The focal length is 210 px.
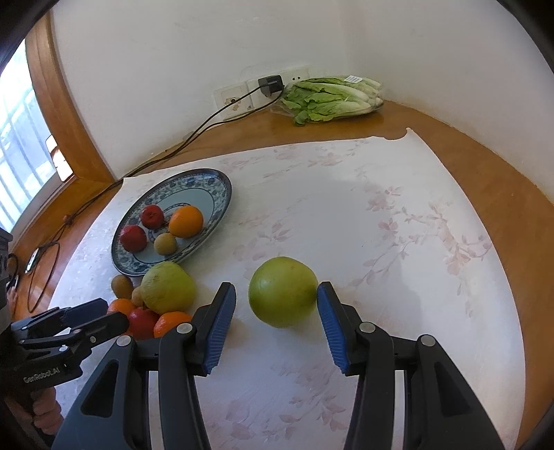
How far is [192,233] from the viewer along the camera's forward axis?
20.1cm

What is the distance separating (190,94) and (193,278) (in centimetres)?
46.0

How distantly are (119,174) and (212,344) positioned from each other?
575 mm

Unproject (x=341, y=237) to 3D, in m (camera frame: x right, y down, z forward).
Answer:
(0.056, 0.003, 0.180)

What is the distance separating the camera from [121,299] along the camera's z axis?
14.7cm

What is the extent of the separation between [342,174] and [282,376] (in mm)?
213

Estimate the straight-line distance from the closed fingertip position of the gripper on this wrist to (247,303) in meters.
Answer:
0.042

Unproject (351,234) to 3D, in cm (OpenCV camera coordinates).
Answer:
(6.5, 0.1, 17.9)

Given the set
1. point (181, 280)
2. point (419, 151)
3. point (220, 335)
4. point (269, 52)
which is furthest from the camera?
point (269, 52)

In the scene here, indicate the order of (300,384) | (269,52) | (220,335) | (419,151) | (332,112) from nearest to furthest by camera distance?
(220,335)
(300,384)
(419,151)
(332,112)
(269,52)

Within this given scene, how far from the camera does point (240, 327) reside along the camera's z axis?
0.481 feet

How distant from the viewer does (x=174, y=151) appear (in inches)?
17.11

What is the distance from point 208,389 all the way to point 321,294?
0.345ft

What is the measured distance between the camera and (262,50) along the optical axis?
0.397m

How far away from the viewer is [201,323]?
8.2cm

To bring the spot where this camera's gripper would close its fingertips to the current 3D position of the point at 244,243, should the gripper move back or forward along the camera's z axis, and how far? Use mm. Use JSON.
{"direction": "forward", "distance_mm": 71}

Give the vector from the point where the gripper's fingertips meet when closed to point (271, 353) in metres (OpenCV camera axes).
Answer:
(-0.004, 0.044, 0.000)

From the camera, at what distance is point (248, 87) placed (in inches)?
17.66

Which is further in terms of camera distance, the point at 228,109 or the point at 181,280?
the point at 228,109

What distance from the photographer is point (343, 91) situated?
0.333 meters

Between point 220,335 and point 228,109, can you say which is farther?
point 228,109

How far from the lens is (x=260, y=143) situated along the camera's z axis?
35.0 cm

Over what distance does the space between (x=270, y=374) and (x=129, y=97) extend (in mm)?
579

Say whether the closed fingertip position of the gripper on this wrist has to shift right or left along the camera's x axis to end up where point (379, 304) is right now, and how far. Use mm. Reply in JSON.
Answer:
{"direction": "right", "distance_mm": 72}

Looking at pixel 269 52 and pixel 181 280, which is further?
pixel 269 52

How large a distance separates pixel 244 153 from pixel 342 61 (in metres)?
0.489

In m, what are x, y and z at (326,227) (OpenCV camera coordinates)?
(0.045, -0.006, 0.191)
